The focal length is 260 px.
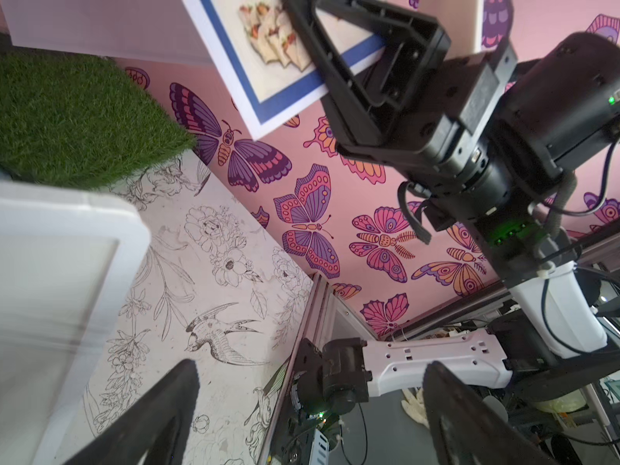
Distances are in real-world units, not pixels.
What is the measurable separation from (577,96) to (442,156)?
0.11 m

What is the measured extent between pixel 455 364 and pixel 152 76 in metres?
0.81

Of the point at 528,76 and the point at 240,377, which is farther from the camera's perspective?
the point at 240,377

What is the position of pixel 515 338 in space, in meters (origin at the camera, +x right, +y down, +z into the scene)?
(0.289, 0.139, 0.365)

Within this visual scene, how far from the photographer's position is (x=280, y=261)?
0.64m

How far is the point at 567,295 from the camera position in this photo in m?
0.27

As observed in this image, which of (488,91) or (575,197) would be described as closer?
(488,91)

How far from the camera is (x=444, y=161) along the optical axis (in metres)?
0.13

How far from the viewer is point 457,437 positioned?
7.4 centimetres

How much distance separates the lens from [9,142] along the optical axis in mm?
331

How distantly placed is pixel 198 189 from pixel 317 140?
0.28 m

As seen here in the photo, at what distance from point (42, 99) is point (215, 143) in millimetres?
302

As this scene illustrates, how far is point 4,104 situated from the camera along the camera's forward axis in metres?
0.35

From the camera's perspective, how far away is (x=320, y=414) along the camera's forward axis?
1.508 ft

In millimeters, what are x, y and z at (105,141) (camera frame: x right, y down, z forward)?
(-332, -139, 426)

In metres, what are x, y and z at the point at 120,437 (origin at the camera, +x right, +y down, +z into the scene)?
(-0.044, 0.045, 0.062)

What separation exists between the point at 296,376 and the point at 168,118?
564 millimetres

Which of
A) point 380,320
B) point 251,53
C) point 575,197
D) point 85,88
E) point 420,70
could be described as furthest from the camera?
point 380,320

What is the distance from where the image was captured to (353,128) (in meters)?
0.14

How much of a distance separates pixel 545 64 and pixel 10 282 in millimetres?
287

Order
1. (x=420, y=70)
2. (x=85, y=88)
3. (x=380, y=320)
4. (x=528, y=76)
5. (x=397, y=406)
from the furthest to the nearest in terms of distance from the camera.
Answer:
(x=380, y=320) > (x=397, y=406) > (x=85, y=88) > (x=528, y=76) > (x=420, y=70)

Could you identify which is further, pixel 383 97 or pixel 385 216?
pixel 385 216

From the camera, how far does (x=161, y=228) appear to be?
451mm
